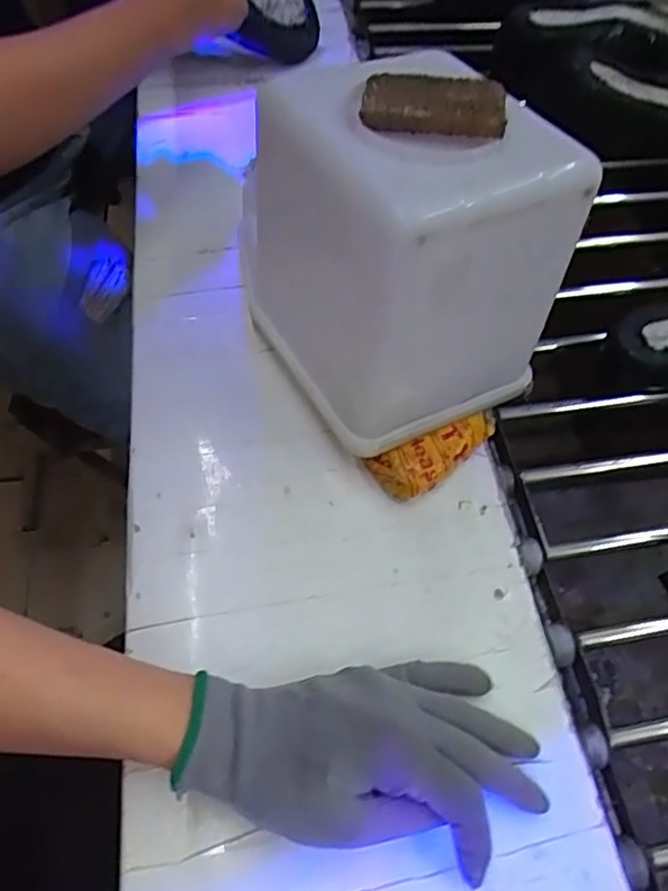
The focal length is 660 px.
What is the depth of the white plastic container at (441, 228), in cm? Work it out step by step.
Edge pixels: (385, 58), (385, 452)
Real span: about 23.5 cm
Span in the image = 452 - 58 = 394 px
Distance = focal length * real span / span in the image = 660 * 23.5 / 394 = 39.4 cm
